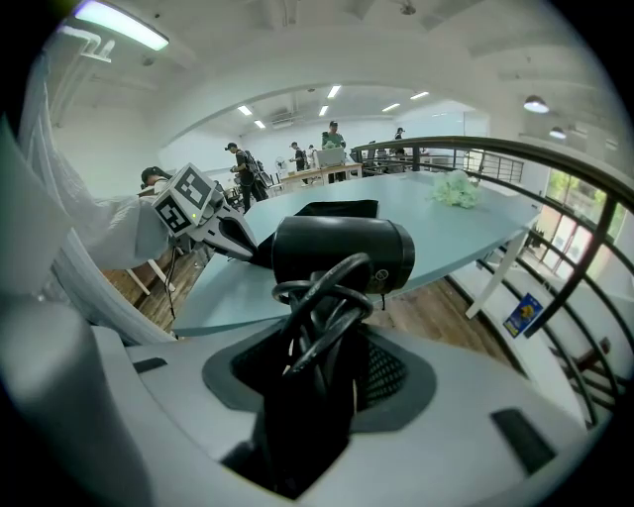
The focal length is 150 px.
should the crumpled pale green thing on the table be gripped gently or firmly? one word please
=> gently
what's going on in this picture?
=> it's a fisheye view from a robot in a bright white room, with a table ahead, a curved railing on the right and several people in the background.
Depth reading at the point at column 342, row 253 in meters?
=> 0.114 m
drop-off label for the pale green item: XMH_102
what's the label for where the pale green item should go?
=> XMH_102
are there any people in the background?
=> yes, a few people can be seen at the back of the room.
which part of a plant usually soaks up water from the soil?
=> the roots
